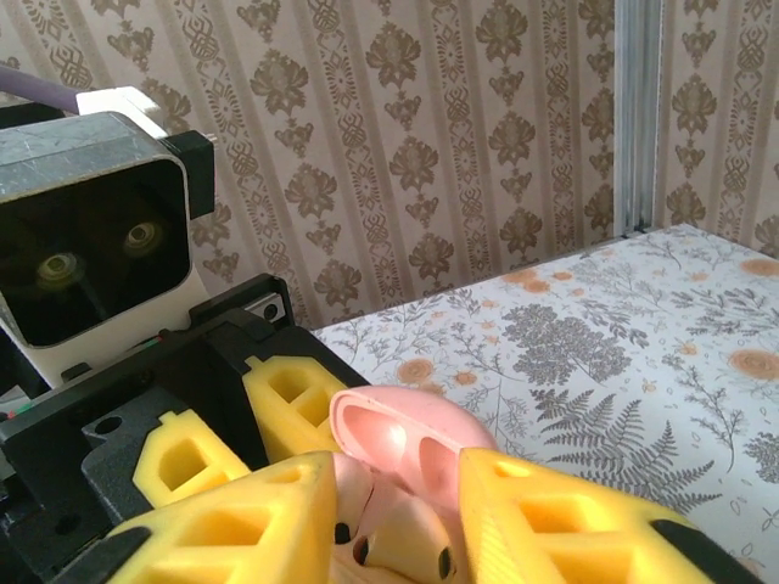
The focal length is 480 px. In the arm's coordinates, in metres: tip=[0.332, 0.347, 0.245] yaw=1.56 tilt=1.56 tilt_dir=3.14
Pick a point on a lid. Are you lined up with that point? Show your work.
Lid: at (414, 431)
Spot straight below the gripper: (404, 491)
Offset right in the image ≈ 0.004 m
Offset up in the image ≈ 0.008 m
Image right, in the arm's axes = (cos(yaw), sin(yaw)) = (cos(1.56), sin(1.56)) = (0.011, 1.000)
Image up, in the arm's axes = (-sin(yaw), cos(yaw)) = (-1.000, 0.011)
Move = offset right × image right + offset up × image up = 0.004 × (0.011, 1.000) + 0.008 × (-1.000, 0.011) = (-0.008, 0.004) m
Goal = tip + move = (0.332, 0.347) + (-0.008, 0.004) = (0.324, 0.351) m
Length of the move = √((-0.008)² + 0.004²) = 0.009 m
Lined up (within 0.02 m)? 0.009 < 0.02, so yes
